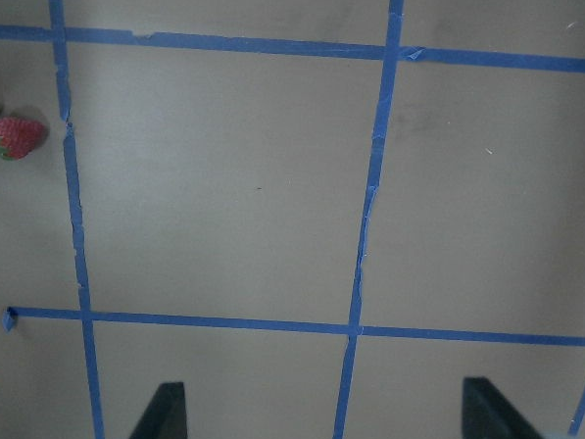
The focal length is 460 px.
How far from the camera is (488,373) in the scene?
1.426 ft

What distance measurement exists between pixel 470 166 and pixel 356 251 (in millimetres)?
115

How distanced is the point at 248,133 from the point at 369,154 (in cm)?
9.7

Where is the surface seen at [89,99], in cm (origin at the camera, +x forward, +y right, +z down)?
(34.7, -15.5, -9.2)

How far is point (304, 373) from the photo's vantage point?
1.424 ft

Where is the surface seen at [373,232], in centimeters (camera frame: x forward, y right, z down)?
(38.6, 6.9, 1.1)

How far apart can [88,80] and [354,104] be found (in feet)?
0.662

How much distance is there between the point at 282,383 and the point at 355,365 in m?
0.072

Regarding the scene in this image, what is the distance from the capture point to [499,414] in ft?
0.395

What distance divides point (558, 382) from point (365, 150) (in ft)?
0.987

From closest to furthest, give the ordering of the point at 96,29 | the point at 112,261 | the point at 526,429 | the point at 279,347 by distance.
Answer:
the point at 526,429 < the point at 96,29 < the point at 112,261 < the point at 279,347

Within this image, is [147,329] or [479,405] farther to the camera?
[147,329]

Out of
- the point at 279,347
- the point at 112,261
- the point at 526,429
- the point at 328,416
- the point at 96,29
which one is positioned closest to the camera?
the point at 526,429

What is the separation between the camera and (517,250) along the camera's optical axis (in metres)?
0.392

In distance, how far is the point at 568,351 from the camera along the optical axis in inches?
16.79

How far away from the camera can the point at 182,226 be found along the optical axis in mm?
382

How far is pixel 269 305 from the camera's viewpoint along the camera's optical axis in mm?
409

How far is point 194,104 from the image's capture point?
34.9 cm

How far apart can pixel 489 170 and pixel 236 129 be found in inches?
8.04

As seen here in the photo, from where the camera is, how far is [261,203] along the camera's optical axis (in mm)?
376

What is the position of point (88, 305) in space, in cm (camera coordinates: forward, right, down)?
(40.8, -18.4, 7.8)

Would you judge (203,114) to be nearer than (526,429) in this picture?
No

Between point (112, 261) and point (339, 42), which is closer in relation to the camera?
point (339, 42)
